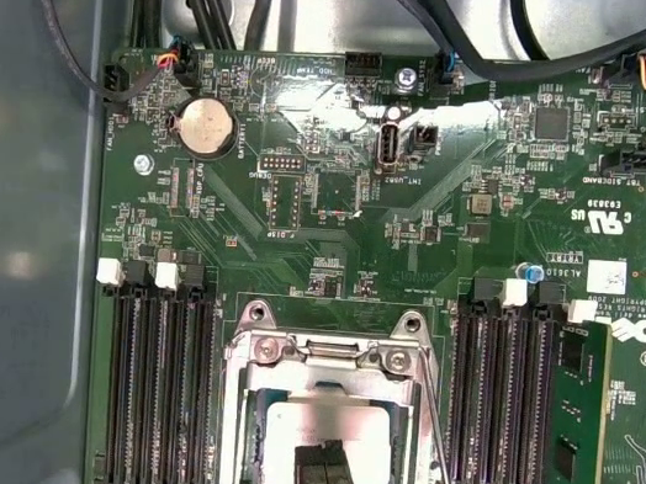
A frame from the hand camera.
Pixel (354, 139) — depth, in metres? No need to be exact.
Estimated at 0.18 metres.
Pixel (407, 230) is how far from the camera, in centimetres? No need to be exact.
About 18 centimetres.
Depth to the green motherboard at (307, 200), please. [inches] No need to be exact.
That's 7 inches.
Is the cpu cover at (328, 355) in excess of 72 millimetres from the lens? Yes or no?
yes
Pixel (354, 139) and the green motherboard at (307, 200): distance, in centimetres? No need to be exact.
Roughly 3 centimetres in a straight line.
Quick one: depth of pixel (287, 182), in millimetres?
About 179 millimetres from the camera.
